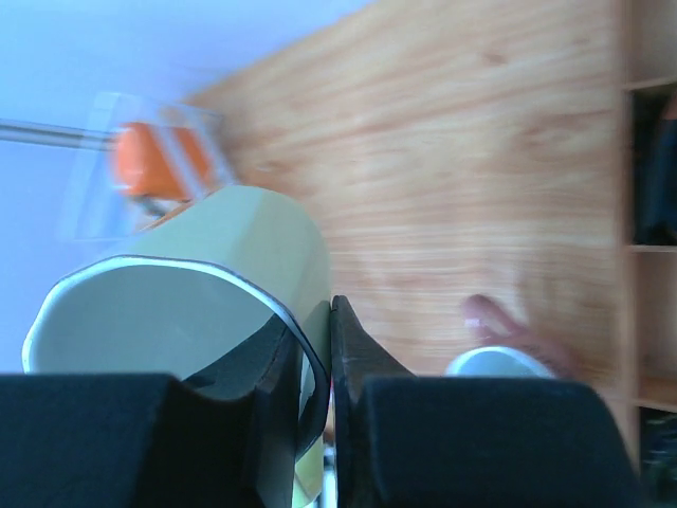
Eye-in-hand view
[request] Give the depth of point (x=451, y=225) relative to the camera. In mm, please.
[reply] 343 millimeters.
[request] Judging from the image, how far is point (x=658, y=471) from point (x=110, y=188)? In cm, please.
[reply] 89.0 centimeters.
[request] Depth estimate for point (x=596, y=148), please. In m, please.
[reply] 0.269 meters.
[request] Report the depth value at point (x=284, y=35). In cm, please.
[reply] 44.0 centimeters.
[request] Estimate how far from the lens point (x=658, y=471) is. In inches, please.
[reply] 8.4 inches.
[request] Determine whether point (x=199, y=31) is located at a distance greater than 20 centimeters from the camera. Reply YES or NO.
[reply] YES.
